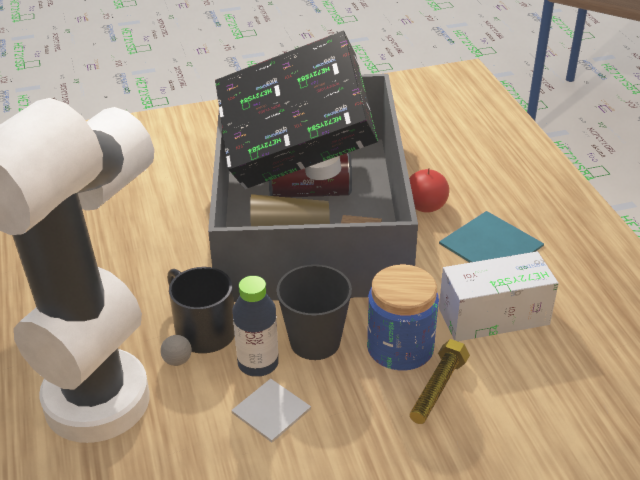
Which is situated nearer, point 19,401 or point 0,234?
point 19,401

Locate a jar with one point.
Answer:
[402,317]

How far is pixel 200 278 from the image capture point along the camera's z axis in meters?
1.16

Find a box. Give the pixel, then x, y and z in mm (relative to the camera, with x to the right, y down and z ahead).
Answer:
(294,111), at (-35, -177, 1272)

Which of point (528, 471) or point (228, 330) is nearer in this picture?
point (528, 471)

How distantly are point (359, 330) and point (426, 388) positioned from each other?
141mm

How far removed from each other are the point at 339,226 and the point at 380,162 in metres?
0.34

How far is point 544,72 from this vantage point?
3.03m

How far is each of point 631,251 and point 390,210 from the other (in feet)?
1.13

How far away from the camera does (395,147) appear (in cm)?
130.9

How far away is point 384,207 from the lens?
1.36 metres

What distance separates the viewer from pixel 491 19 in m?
3.33

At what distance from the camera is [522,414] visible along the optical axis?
1.06 meters

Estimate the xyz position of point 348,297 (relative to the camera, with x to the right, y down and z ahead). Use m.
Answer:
(0.034, 0.068, 1.087)

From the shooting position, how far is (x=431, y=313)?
106.7cm

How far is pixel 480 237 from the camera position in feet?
4.28

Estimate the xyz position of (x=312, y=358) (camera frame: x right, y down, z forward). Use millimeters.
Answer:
(-9, 145, 1129)

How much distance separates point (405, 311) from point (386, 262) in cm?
14.1

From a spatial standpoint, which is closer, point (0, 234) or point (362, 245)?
point (362, 245)
